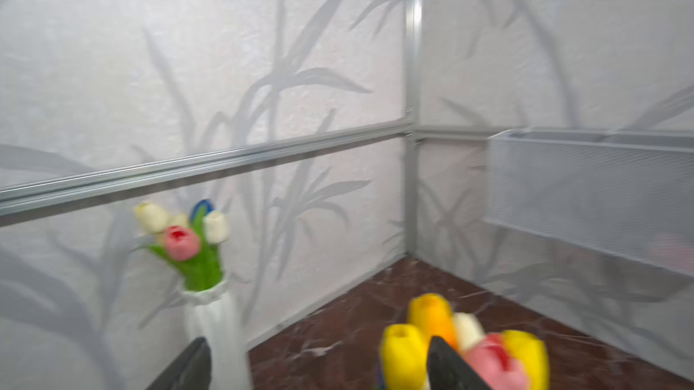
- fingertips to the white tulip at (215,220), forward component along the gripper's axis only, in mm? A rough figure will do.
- around 278 millimetres
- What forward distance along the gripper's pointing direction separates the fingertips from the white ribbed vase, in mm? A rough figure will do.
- around 236 millimetres
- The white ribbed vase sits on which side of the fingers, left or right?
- left
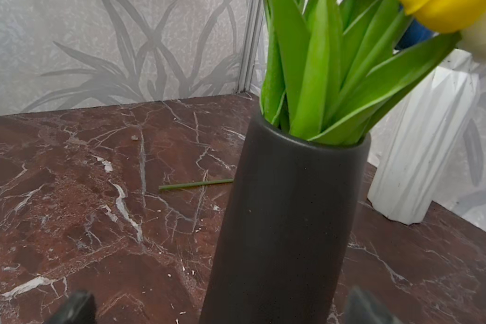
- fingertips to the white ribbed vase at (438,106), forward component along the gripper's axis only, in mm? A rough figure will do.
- around 308 millimetres
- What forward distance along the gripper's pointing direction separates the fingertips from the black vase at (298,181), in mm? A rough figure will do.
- around 74 millimetres
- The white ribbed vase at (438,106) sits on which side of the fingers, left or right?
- right
